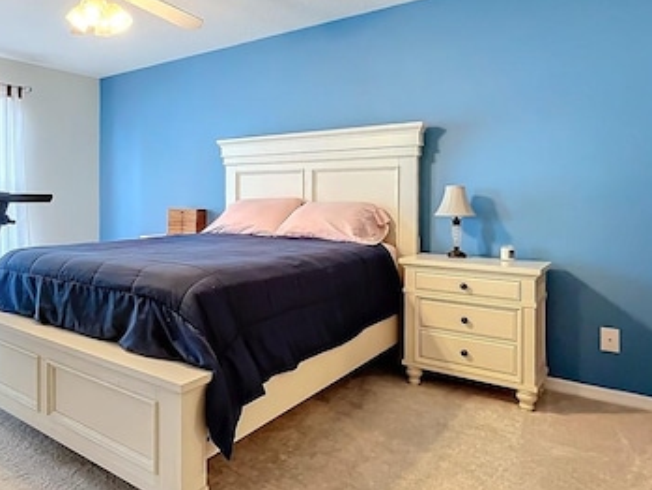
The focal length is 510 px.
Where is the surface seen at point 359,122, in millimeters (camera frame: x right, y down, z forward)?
(212, -913, 3836)

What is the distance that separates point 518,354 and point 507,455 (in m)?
0.65

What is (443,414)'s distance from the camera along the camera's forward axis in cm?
288

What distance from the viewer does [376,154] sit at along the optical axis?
12.0 feet

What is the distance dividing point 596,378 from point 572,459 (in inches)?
35.8

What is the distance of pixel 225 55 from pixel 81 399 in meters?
3.38

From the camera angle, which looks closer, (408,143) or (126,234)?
(408,143)

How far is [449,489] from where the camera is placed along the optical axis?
7.09ft

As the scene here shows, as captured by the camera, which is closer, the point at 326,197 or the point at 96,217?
the point at 326,197

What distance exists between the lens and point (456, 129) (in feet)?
11.5

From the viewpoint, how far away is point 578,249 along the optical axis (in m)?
3.27

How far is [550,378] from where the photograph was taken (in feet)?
11.1

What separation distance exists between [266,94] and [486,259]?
2132 mm

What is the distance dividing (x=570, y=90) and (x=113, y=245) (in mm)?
2795

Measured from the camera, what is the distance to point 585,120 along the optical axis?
10.4 ft

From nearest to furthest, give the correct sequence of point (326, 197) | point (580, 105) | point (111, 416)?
point (111, 416)
point (580, 105)
point (326, 197)

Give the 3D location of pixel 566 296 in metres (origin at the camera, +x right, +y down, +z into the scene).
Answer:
(1.32, 0.27, 3.32)

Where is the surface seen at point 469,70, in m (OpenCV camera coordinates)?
(0.87, -1.13, 3.44)

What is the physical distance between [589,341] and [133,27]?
367cm

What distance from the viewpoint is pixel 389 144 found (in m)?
3.60

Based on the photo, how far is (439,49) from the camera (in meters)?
3.50

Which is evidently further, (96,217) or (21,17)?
(96,217)

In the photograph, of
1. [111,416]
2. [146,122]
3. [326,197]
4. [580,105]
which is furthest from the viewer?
[146,122]
